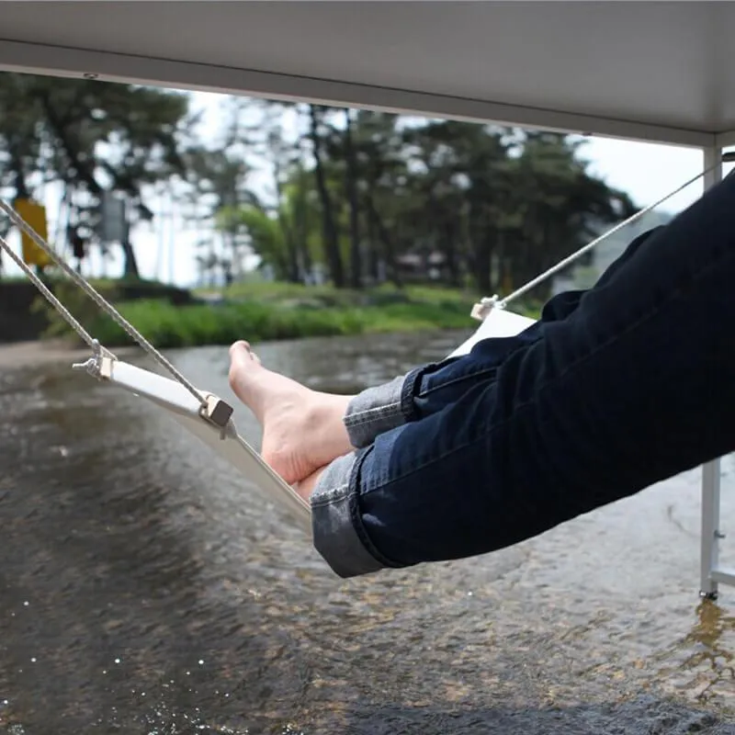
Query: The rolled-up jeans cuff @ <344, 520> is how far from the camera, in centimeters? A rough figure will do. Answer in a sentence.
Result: Looking through the camera, the rolled-up jeans cuff @ <344, 520> is about 198 cm away.
